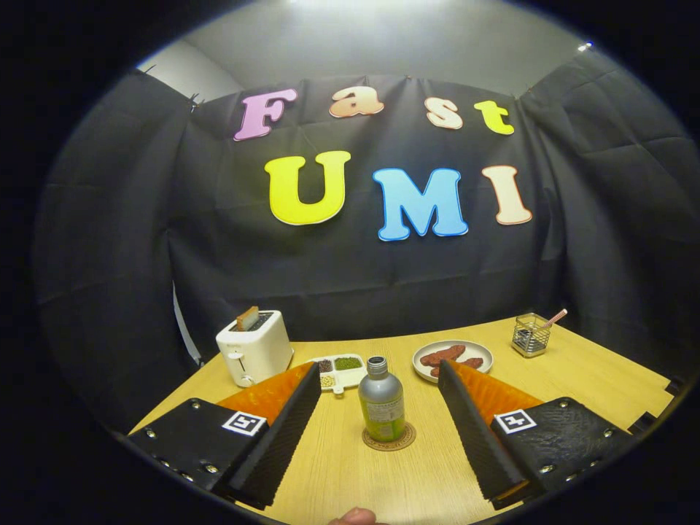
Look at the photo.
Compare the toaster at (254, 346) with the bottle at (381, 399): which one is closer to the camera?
The bottle, it seems.
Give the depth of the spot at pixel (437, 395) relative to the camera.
Close to 0.371 m.
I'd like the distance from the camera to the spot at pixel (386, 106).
The depth is 0.759 m.
